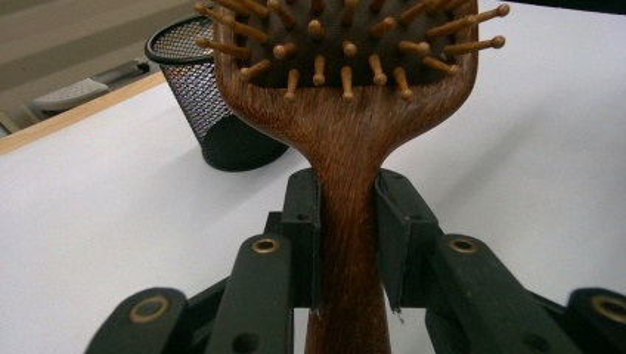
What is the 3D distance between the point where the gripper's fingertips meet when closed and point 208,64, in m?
0.135

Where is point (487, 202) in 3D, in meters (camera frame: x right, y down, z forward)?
(0.113, 0.017, 0.206)

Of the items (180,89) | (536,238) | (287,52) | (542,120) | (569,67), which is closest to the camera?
(287,52)

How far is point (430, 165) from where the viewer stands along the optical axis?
0.237 metres

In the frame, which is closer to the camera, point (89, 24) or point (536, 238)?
point (536, 238)

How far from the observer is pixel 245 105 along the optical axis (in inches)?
3.27

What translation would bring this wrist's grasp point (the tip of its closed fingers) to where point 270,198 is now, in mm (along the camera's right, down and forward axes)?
(-41, 8, 122)

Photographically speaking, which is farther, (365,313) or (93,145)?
(93,145)

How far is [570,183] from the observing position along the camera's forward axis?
0.208 metres

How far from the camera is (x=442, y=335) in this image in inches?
2.45

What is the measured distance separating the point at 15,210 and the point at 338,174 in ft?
1.025

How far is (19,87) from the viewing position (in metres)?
1.094

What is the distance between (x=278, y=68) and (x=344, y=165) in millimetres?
31

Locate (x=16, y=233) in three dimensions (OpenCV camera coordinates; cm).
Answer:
(-22.8, 4.4, 24.4)

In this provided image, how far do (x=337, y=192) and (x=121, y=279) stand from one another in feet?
0.602

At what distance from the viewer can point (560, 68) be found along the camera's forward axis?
11.98 inches

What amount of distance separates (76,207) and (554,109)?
39.9 centimetres

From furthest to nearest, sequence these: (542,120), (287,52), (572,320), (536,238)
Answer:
(542,120)
(536,238)
(287,52)
(572,320)

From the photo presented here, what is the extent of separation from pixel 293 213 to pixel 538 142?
24.2cm

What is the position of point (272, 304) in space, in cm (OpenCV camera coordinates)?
(-0.6, 2.0, 5.0)

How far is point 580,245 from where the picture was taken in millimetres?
177

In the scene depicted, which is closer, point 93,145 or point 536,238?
point 536,238

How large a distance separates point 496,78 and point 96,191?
37.7 cm

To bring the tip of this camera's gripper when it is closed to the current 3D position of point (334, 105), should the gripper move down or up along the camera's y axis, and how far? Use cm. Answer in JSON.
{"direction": "up", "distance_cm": 2.6}

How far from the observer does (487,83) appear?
304 millimetres

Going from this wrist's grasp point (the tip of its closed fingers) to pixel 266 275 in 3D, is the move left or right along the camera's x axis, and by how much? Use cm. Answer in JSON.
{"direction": "left", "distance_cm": 1.8}

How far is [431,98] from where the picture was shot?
85mm
